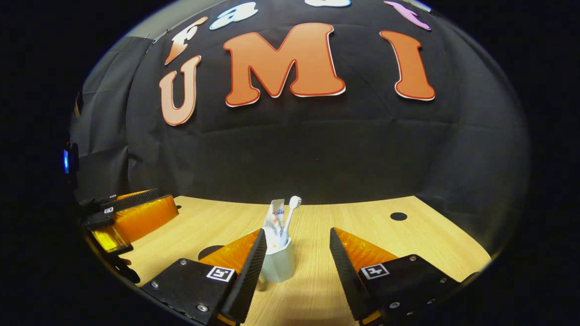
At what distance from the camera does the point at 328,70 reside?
1.218ft

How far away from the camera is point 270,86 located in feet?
1.382

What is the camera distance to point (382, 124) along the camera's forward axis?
39.7 centimetres

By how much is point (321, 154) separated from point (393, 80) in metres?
0.357

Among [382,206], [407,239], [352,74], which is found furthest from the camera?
[382,206]

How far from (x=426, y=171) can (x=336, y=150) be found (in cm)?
35.0

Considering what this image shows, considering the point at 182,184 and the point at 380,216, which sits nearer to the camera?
the point at 380,216

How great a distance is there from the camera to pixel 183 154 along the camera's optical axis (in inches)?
23.17

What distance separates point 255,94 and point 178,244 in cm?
54.1

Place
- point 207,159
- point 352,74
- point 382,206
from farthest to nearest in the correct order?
point 207,159
point 382,206
point 352,74

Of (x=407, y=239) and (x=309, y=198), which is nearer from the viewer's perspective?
(x=407, y=239)

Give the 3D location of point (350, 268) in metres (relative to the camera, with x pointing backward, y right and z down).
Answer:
(-0.073, 0.037, 0.074)

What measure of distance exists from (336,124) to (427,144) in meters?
0.329

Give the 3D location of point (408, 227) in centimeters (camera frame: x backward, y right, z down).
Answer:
(-28.8, 30.0, 18.8)

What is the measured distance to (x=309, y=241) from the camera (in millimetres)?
328

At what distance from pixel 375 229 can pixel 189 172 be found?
2.419 feet

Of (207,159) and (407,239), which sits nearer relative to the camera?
(407,239)

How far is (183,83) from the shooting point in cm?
47.6

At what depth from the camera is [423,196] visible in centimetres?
43.0

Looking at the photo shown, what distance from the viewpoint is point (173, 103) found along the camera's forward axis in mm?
518

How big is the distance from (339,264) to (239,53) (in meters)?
0.629

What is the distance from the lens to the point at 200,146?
1.812 feet

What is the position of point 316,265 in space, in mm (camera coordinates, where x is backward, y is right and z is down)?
(-237, 48, 219)
